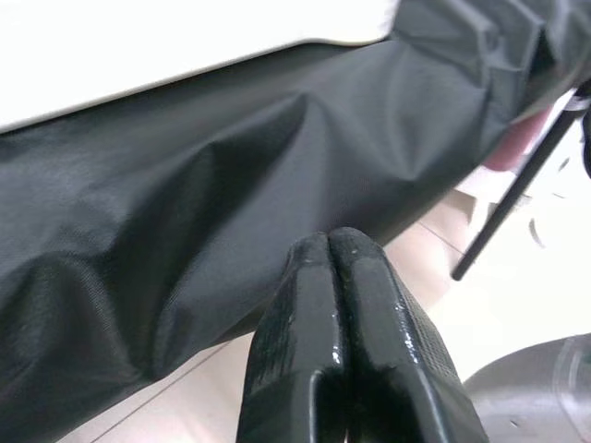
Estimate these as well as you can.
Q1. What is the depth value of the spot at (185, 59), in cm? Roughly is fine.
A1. 18

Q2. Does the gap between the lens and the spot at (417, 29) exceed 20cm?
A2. Yes

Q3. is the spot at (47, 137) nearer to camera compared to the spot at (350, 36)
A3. Yes

